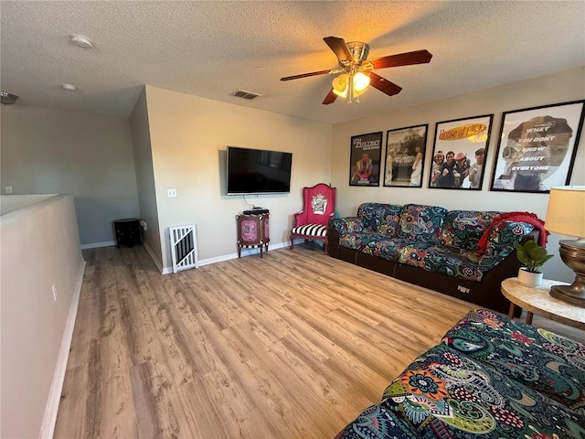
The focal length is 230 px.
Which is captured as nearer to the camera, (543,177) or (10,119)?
(543,177)

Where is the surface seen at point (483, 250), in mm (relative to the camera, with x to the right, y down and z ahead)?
(2151, 346, 2605)

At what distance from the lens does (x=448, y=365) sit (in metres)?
1.10

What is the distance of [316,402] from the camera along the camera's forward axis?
4.68ft

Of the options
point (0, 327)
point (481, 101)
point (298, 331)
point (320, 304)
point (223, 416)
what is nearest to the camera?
point (0, 327)

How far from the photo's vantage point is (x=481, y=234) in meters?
2.82

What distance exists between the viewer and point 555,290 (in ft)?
5.65

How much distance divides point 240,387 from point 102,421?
2.51 feet

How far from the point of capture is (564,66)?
7.72 feet

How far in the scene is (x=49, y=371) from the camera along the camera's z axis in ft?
4.62

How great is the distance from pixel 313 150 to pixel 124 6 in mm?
3548

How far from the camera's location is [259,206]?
13.6 ft

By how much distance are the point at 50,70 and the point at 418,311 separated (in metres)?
4.58

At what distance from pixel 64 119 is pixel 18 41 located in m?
2.70

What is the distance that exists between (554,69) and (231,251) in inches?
181

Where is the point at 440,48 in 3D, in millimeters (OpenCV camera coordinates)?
(1308, -1519, 2045)

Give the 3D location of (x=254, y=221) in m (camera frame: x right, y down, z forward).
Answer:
(-0.63, 0.04, 3.81)

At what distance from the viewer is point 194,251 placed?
347cm

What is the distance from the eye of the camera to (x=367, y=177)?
4.36 meters

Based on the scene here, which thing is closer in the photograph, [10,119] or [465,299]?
[465,299]

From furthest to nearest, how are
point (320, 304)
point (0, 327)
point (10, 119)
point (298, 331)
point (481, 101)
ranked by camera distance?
point (10, 119) > point (481, 101) > point (320, 304) > point (298, 331) > point (0, 327)

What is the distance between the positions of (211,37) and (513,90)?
11.2 feet

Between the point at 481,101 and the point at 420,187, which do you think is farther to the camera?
the point at 420,187
